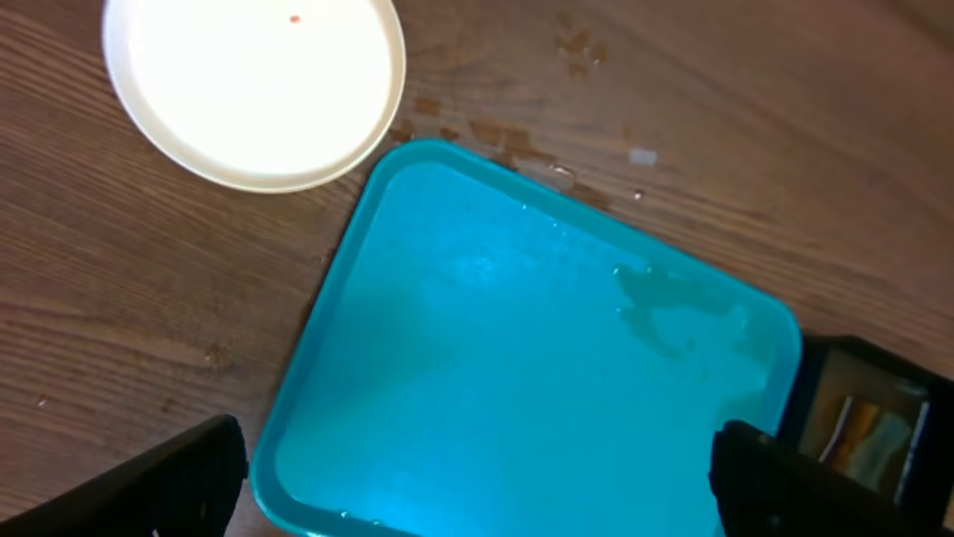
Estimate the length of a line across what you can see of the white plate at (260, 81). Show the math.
True size ≈ 17.9 cm
Opposite edges: (119, 96), (400, 96)
Apparent size = 400 - 119 = 281 px
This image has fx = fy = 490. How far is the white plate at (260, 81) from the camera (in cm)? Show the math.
Depth = focal length · true size / apparent size = 490 · 17.9 / 281 = 31.2 cm
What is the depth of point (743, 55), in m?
0.440
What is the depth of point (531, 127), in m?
0.393
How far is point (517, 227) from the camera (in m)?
0.388
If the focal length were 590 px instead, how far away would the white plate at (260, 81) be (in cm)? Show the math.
Depth = focal length · true size / apparent size = 590 · 17.9 / 281 = 37.6 cm
